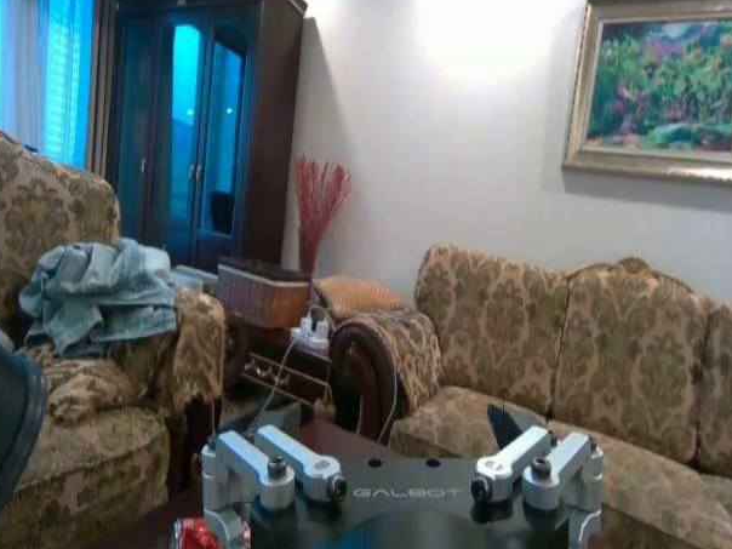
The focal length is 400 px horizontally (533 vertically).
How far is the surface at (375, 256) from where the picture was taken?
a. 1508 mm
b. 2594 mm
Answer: b. 2594 mm
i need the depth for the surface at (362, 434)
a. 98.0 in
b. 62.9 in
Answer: b. 62.9 in
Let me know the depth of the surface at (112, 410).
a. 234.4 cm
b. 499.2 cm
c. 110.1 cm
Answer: c. 110.1 cm
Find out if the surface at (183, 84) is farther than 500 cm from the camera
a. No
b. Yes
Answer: a. No
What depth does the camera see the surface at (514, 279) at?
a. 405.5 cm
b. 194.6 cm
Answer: b. 194.6 cm
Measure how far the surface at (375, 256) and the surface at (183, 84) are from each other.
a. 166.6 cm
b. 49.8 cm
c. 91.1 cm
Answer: a. 166.6 cm
